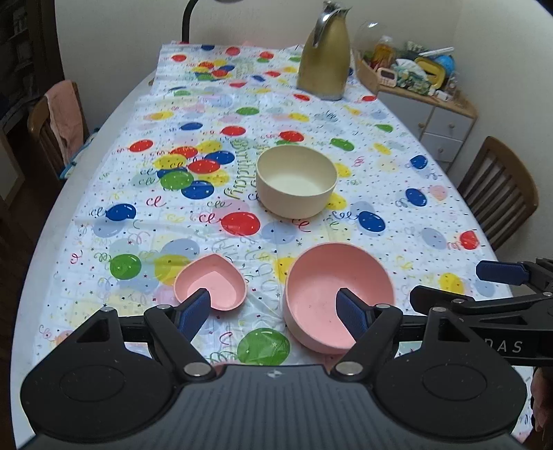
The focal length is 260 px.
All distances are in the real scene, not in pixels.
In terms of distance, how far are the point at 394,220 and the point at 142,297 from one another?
36.8cm

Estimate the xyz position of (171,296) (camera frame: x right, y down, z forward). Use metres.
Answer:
(-0.113, 0.073, 0.266)

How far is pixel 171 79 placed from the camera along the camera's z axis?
25.05 inches

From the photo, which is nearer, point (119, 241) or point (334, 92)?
point (119, 241)

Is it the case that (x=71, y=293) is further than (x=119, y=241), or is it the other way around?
(x=119, y=241)

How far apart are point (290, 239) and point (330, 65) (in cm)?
51.6

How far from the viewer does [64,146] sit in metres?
0.74

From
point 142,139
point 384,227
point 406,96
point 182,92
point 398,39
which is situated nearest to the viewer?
point 384,227

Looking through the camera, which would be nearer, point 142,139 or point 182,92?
point 142,139

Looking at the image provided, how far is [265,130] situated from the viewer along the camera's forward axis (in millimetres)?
492

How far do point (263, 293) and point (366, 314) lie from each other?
0.19 m

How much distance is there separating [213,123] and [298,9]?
728mm

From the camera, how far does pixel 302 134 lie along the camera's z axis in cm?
49.9

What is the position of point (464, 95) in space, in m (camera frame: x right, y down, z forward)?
(0.937, -0.664, 0.874)

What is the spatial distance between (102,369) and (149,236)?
286mm

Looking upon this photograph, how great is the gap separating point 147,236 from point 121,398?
0.985 feet

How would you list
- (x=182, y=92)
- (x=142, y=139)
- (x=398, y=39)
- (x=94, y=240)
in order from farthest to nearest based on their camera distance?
(x=398, y=39)
(x=182, y=92)
(x=142, y=139)
(x=94, y=240)

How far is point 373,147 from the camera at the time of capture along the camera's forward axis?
0.50m

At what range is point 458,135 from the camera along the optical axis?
91.7cm

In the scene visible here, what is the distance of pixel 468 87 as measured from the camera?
2.748 ft

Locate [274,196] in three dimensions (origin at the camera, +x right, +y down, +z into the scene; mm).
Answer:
(2, -43, 317)

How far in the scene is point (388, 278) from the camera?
24.3cm

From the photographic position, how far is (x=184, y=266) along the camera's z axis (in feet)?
0.96
